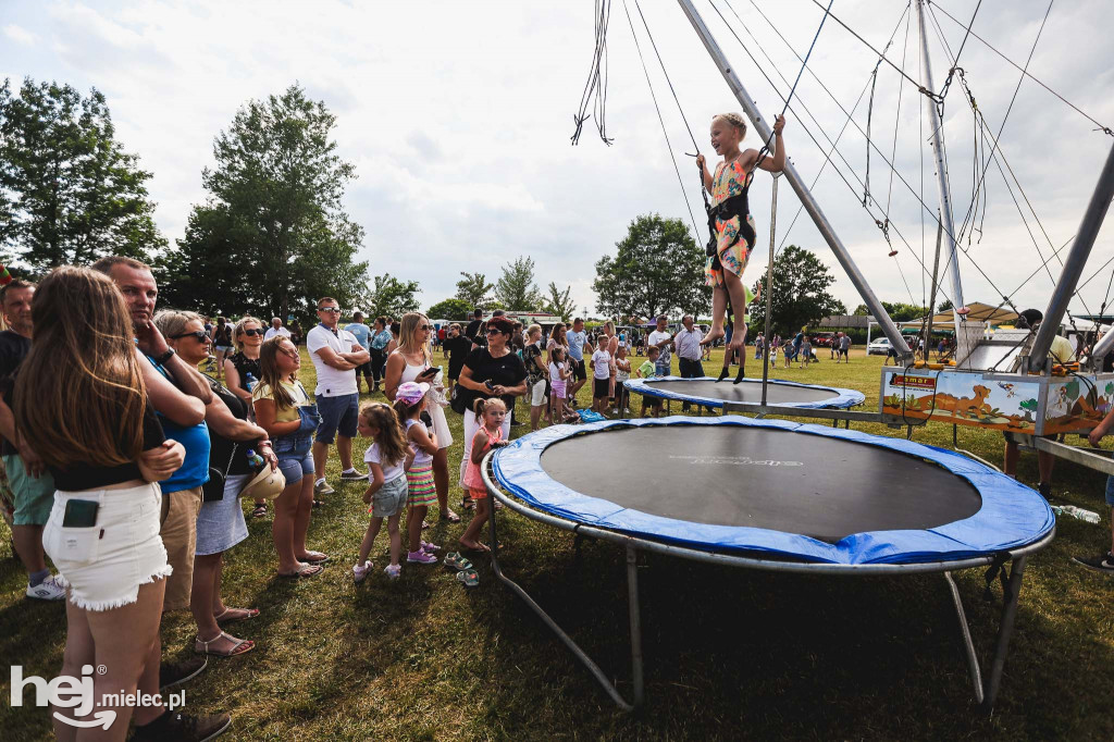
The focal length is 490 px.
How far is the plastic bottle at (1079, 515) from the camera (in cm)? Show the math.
Edges: (1052, 506), (1100, 520)
Physical size ≈ 34.2 cm
Apparent size = √((1100 − 1052)² + (520 − 506)²) = 50 px
Distance = focal length × physical size ÷ apparent size = 490 × 34.2 ÷ 50 = 335.2 cm
